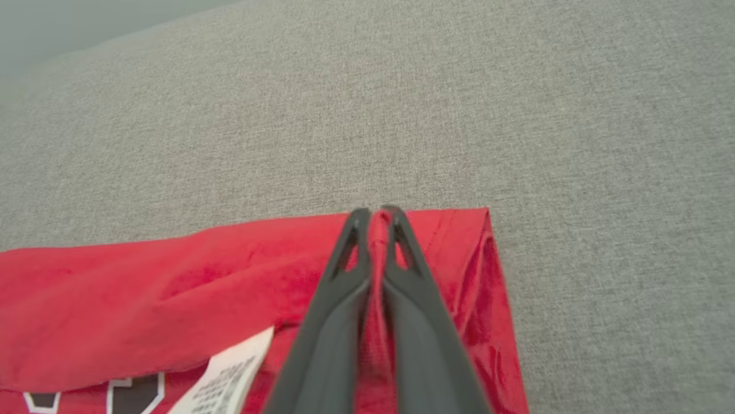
Could you estimate how far pixel (x=296, y=68) is from the camera in cm? Format: JSON

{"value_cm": 25.2}

Could you estimate how far pixel (x=674, y=404) is from the camera in cm? Format: JSON

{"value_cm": 13.1}

Could you estimate how far pixel (x=549, y=88) is from the camera in cm? Format: JSON

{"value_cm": 19.9}

